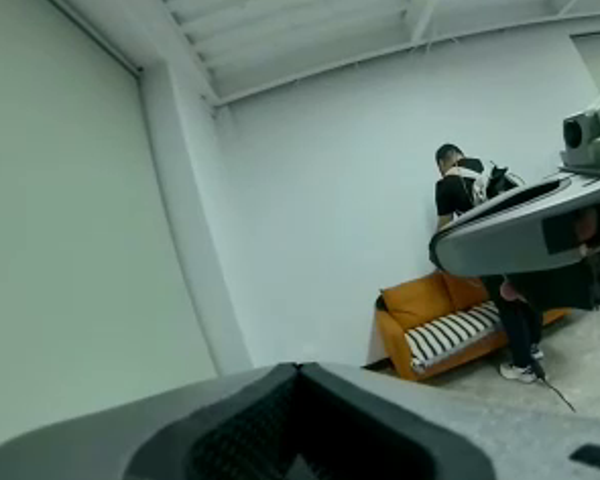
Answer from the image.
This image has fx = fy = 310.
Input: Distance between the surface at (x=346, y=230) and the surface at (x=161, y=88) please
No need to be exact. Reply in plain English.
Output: Going straight from the surface at (x=346, y=230) to the surface at (x=161, y=88) covers 1.8 meters.
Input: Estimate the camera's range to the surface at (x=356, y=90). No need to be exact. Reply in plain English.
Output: The distance between the lens and the surface at (x=356, y=90) is 2.7 meters.
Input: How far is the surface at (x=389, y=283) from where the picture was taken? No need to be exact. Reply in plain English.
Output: The distance between the camera and the surface at (x=389, y=283) comes out to 2.7 meters.
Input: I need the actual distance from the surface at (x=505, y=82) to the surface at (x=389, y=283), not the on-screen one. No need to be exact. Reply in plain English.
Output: The surface at (x=389, y=283) lies at a distance from the surface at (x=505, y=82) of about 2.4 meters.
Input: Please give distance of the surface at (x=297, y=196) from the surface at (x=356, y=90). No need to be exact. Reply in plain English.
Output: Going straight from the surface at (x=297, y=196) to the surface at (x=356, y=90) covers 1.2 meters.
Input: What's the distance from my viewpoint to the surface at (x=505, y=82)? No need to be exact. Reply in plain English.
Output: The photo places the surface at (x=505, y=82) at a depth of 2.6 meters.
